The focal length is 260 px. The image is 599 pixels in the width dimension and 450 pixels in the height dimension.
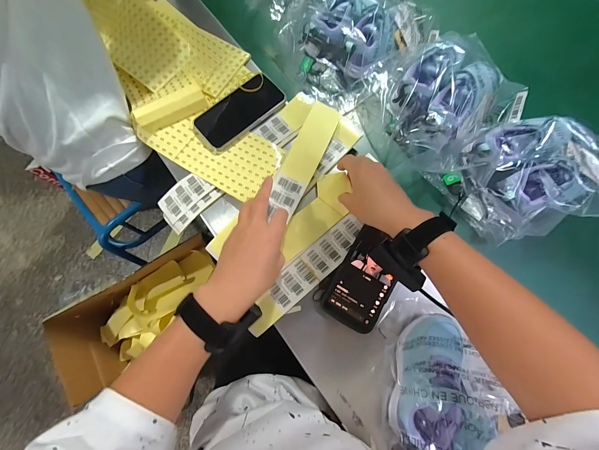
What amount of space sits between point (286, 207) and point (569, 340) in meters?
0.324

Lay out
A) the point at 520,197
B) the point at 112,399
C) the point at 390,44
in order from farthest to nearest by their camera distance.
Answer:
the point at 390,44 > the point at 520,197 > the point at 112,399

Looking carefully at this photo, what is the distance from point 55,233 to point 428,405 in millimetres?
1470

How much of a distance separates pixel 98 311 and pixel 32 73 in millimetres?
655

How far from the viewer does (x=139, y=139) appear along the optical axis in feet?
1.505

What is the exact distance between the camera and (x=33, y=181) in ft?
3.811

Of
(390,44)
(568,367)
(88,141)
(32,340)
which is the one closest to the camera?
(568,367)

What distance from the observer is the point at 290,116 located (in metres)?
0.460

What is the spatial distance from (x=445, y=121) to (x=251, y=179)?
12.81 inches

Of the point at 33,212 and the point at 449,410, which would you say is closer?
the point at 449,410

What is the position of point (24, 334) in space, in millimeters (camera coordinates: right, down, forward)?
(-1086, 433, 1029)

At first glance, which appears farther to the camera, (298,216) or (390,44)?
(390,44)

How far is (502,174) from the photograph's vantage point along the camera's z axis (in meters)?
0.397

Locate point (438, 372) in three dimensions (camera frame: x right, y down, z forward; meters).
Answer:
(0.168, 0.179, 0.315)

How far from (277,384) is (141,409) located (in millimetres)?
205

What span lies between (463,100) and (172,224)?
514 millimetres

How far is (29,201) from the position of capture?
3.781 ft

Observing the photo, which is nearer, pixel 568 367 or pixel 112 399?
pixel 568 367

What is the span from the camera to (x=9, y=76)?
34.9 centimetres

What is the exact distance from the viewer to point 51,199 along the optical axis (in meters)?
1.142

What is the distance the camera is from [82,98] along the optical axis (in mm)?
406

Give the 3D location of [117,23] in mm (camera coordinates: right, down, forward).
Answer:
(-326, -361, 467)

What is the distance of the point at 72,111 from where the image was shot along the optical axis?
0.405m
